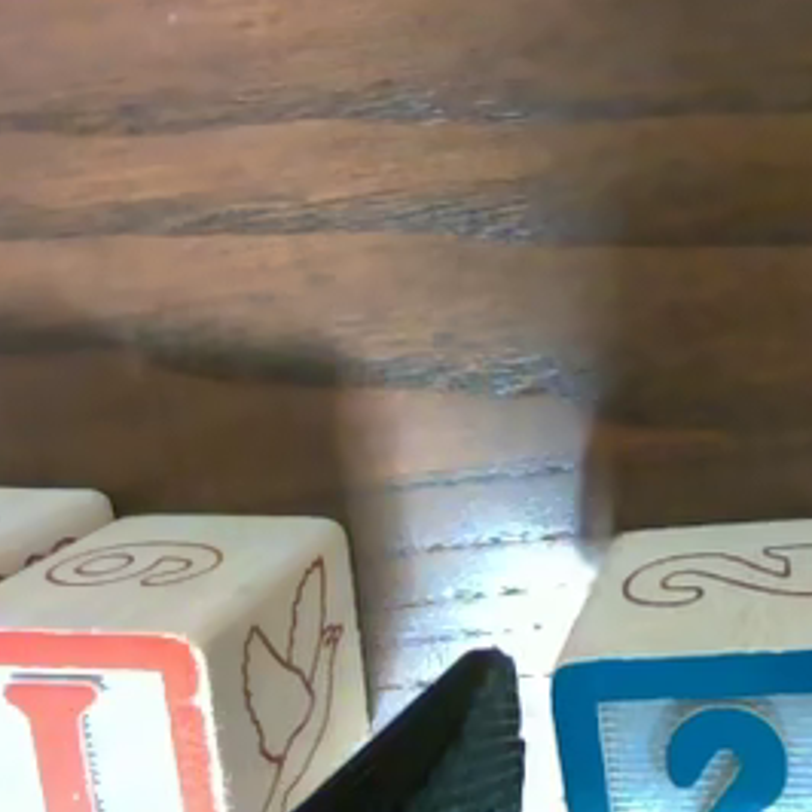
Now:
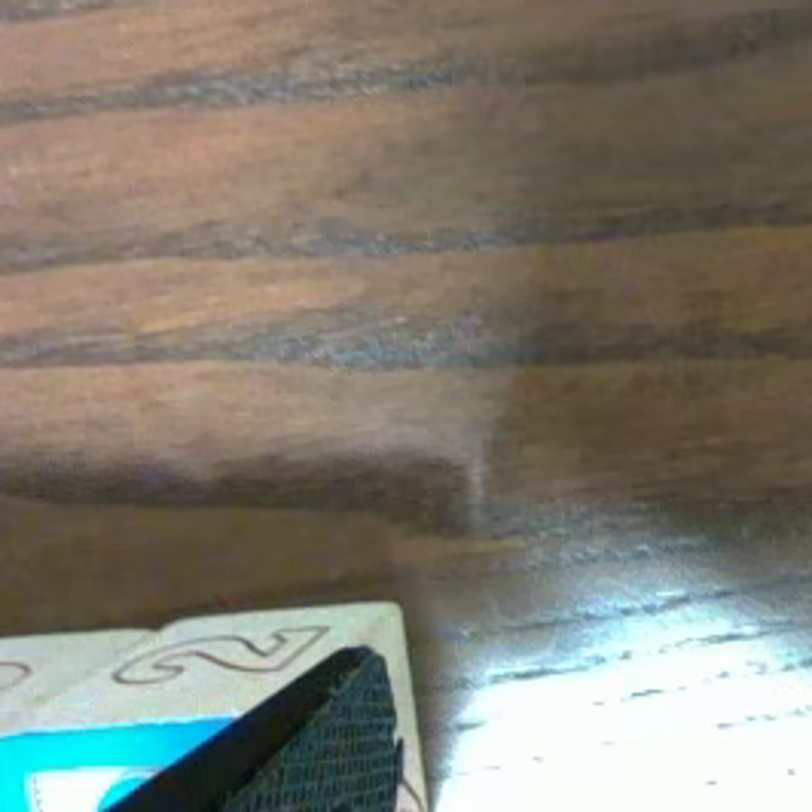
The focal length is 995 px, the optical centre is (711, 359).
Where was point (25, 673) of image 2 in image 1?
[218, 557]
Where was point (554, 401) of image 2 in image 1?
[754, 286]
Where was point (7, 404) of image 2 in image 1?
[169, 274]
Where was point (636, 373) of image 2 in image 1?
out of view
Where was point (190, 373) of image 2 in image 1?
[362, 246]
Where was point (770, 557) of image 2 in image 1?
out of view
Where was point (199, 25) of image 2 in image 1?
out of view
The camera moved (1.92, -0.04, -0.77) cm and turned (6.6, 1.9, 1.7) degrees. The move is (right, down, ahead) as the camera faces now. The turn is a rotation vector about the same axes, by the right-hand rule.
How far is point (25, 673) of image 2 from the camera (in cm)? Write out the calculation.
In image 1: (218, 557)
Lens distortion: too large to triangulate
Depth by eye ≈ 10.8 cm
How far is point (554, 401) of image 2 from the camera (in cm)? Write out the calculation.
In image 1: (754, 286)
Lens distortion: small
Without the rotation = (754, 286) rotated by (-6.6, -1.9, -1.7) degrees = (720, 400)
Parallax in x = 720 - 554 = 166 px
Pixels from centre = 720 - 711 = 9 px
Depth = (focal length · move right - pixels from centre · move ahead) / parallax = (995 · 1.92 - 9 · (-0.77)) / 166 = (1910.4 - (-6.93)) / 166 = 1917.33 / 166 = 11.6 cm
